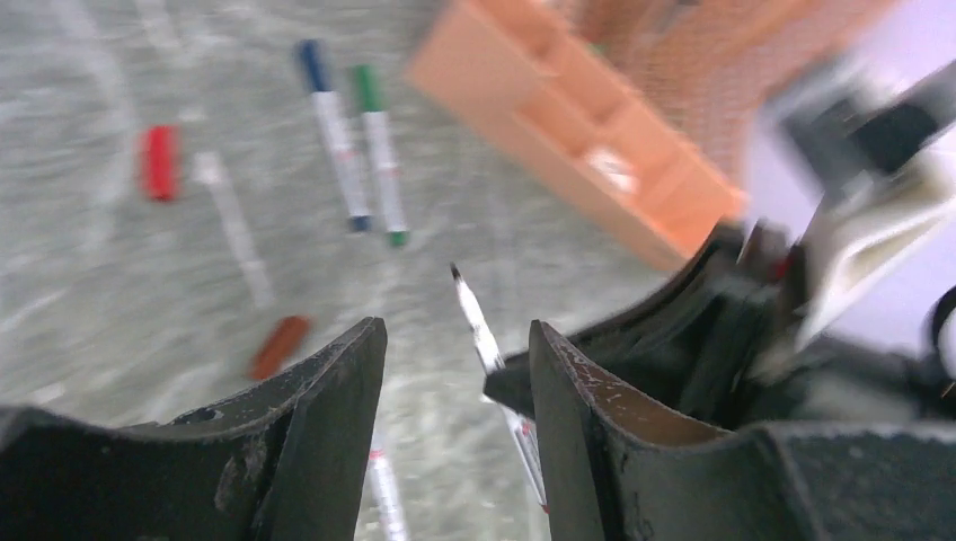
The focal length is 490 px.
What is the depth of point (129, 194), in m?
0.255
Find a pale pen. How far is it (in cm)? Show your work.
Pixel: (230, 225)
Edges: (200, 152), (270, 305)
Span in the image = sqrt((270 - 200)**2 + (305 - 152)**2) = 168 px
True span ~ 9.9 cm
Distance = focal length * true span / span in the image = 490 * 9.9 / 168 = 28.9 cm
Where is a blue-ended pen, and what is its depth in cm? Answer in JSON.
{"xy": [332, 129], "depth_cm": 33.2}
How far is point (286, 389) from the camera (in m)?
0.088
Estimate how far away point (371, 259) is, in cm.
32.6
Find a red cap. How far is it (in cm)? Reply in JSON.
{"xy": [160, 161], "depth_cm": 26.1}
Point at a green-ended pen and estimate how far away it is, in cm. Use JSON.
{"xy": [379, 152], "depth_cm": 34.7}
